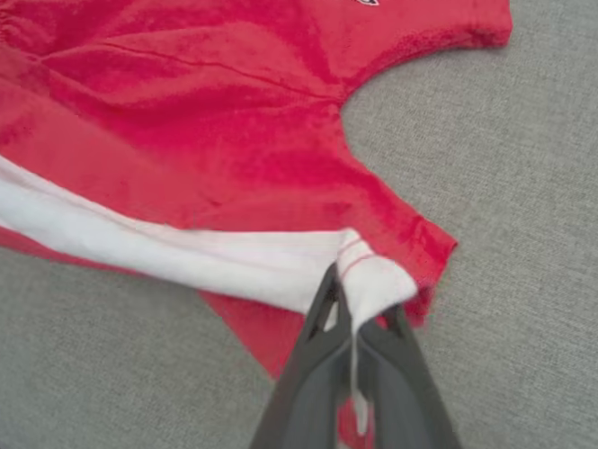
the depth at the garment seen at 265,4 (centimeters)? Its depth is about 25.0 cm.
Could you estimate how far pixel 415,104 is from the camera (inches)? It's about 9.0 in away.
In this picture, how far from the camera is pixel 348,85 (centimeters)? I'd say 23.3 cm.
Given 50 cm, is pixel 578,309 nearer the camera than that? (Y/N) Y.
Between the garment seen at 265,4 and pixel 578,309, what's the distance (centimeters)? Straight line: 22.2 cm.
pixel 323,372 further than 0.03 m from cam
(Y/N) Y.
